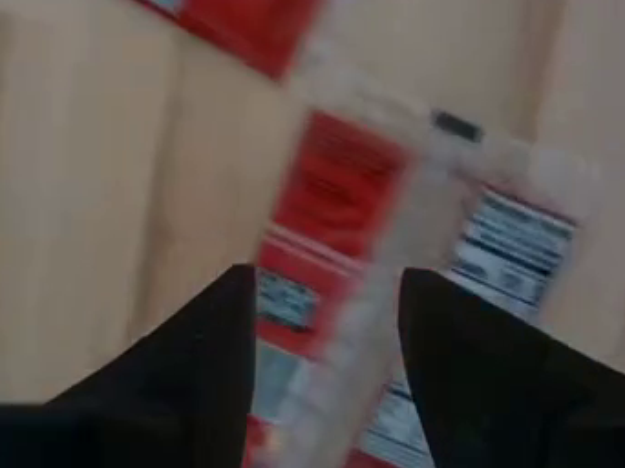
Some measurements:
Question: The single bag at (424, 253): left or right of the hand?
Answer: Right

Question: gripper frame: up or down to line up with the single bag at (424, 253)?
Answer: Down

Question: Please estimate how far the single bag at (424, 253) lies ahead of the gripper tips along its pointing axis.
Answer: 10.1 centimetres

